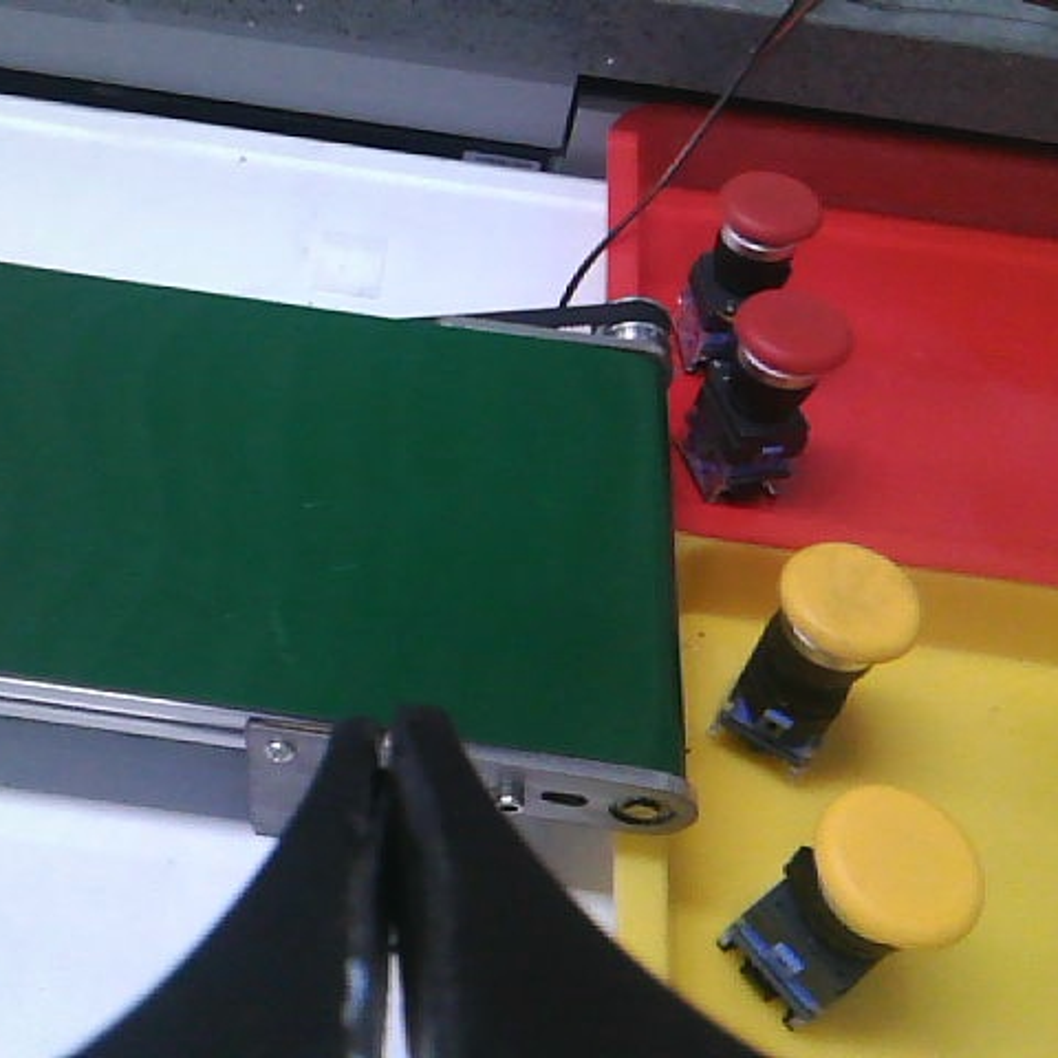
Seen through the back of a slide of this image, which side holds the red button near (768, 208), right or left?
left
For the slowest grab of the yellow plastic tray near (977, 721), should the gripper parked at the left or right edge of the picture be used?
left
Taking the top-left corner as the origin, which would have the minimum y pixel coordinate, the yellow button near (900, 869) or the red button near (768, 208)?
the red button
